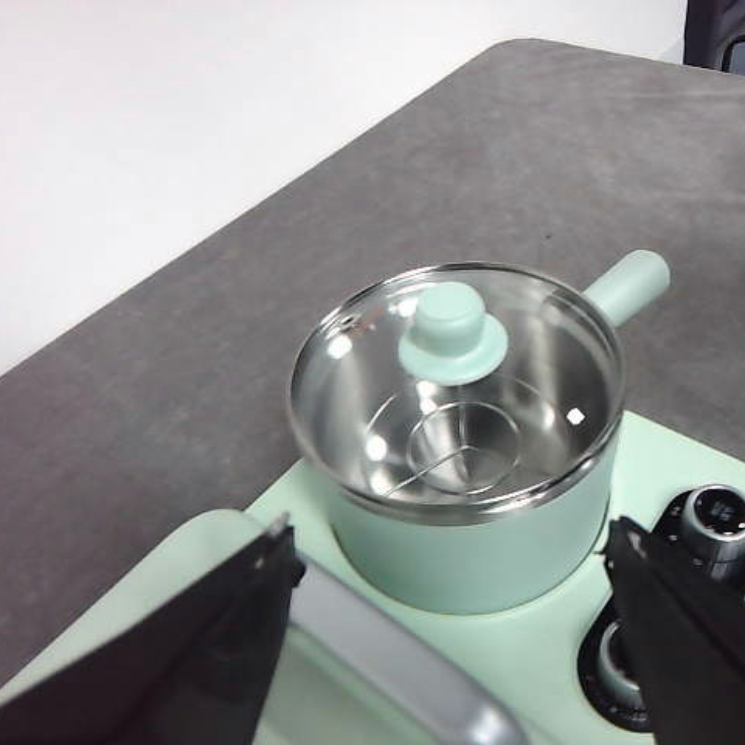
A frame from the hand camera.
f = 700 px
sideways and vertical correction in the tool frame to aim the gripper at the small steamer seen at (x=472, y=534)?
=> right by 7 mm and down by 92 mm
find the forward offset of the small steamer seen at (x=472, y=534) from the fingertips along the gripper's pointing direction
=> 142 mm
